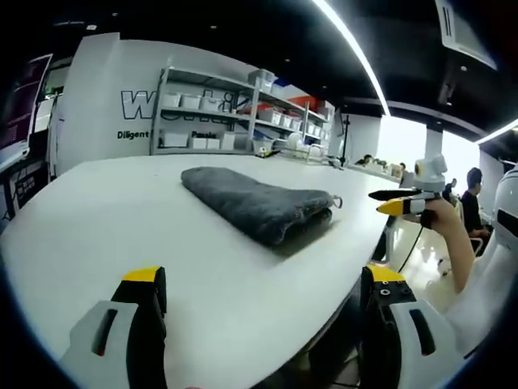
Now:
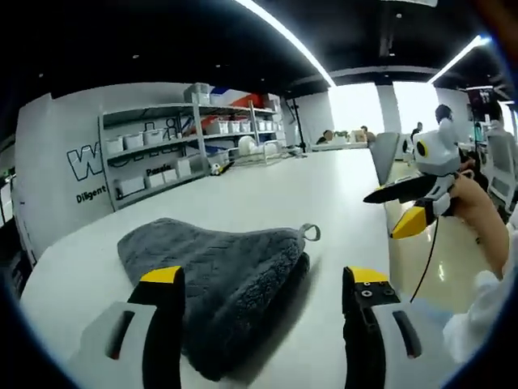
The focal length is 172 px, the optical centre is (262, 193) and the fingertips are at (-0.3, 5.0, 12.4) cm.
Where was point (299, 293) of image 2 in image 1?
[318, 229]
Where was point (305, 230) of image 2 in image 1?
[334, 198]
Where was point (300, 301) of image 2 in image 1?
[318, 234]
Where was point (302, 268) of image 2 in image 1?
[324, 215]
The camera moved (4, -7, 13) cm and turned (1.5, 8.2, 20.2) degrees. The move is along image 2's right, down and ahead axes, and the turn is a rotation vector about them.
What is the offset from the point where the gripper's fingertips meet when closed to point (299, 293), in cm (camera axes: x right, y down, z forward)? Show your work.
In image 1: (318, 229)
Lens distortion: too large to triangulate
Estimated depth ~ 15.6 cm
Right of the camera ~ 3.8 cm
Down from the camera ~ 10.5 cm
Offset = (right, down, depth) - fingertips = (3.8, 10.5, 15.6) - (-0.3, 5.0, 12.4) = (4.1, 5.5, 3.2) cm
Would the fingertips close on that exact spot? no
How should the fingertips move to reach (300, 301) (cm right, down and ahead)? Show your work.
In image 1: (318, 234)
Lens distortion: too large to triangulate
Estimated depth ~ 14.5 cm
Right of the camera ~ 3.8 cm
Down from the camera ~ 10.9 cm
Offset = (right, down, depth) - fingertips = (3.8, 10.9, 14.5) - (-0.3, 5.0, 12.4) = (4.1, 5.9, 2.1) cm
Would the fingertips close on that exact spot? no
